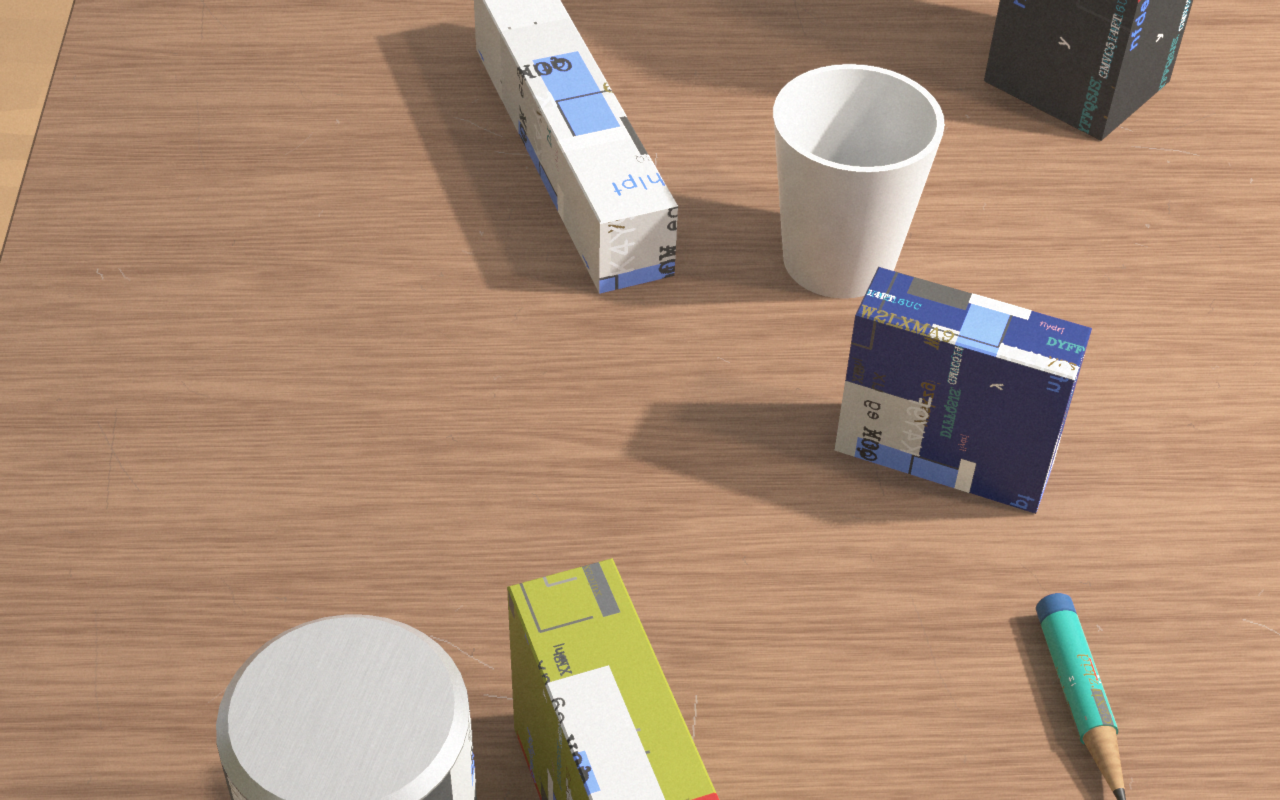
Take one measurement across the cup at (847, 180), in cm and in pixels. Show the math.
Real span ~ 6.4 cm
Opposite edges: (778, 186), (927, 175)
Span in pixels = sqrt((927 - 778)**2 + (186 - 175)**2) = 149 px
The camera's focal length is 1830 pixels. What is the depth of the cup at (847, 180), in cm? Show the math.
Depth = focal length * real span / span in pixels = 1830 * 6.4 / 149 = 78.6 cm
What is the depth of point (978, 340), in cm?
69.0
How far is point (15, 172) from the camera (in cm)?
183.7
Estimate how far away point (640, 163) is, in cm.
81.3
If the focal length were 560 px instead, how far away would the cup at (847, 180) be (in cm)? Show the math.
Depth = focal length * real span / span in pixels = 560 * 6.4 / 149 = 24.1 cm
